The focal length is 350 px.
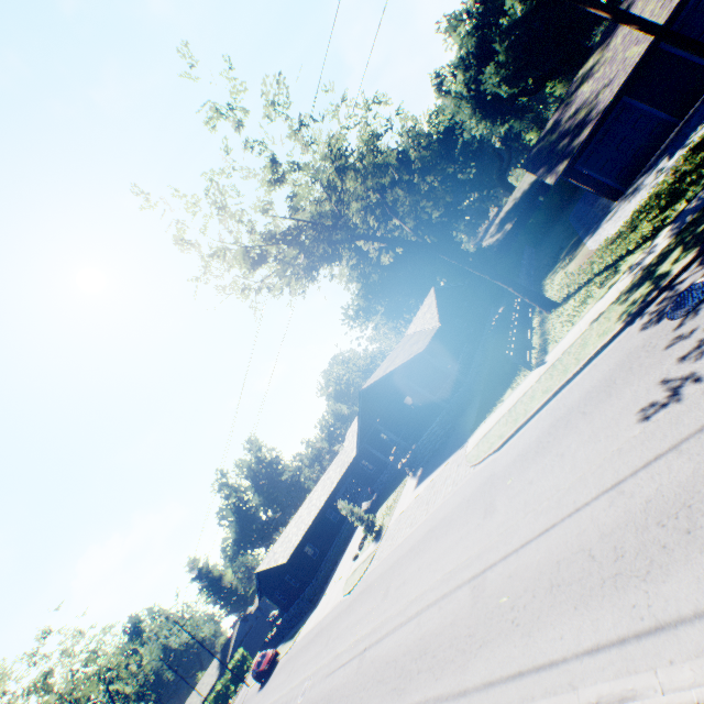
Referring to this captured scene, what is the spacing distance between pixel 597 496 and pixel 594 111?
798 inches

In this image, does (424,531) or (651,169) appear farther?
(651,169)

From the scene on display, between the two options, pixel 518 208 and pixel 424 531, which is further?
pixel 518 208

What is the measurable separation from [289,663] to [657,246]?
34801 millimetres

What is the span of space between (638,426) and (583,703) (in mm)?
4908

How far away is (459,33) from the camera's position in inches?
2130

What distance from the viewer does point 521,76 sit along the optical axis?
44219 mm

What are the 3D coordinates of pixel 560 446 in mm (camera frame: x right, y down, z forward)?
(5709, 2576, 9641)

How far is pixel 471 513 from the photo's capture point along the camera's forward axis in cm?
1245

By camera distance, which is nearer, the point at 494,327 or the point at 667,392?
the point at 667,392

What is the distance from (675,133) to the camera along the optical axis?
1703 cm

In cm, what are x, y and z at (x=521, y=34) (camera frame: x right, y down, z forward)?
(1995, -3725, 4131)

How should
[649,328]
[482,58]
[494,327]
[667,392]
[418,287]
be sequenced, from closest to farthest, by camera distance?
[667,392]
[649,328]
[494,327]
[418,287]
[482,58]

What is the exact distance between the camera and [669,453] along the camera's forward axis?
6.15 meters

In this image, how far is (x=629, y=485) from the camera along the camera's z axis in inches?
258

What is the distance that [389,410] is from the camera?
32438mm

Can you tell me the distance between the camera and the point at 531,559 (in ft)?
25.9

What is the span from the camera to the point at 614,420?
8.12 metres

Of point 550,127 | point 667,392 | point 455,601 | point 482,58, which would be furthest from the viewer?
point 482,58

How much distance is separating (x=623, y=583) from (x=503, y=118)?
197 ft

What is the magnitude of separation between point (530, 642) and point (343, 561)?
30.3 meters

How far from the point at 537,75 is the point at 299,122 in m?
42.2

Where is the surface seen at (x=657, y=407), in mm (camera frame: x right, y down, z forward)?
(6155, 1120, 7098)
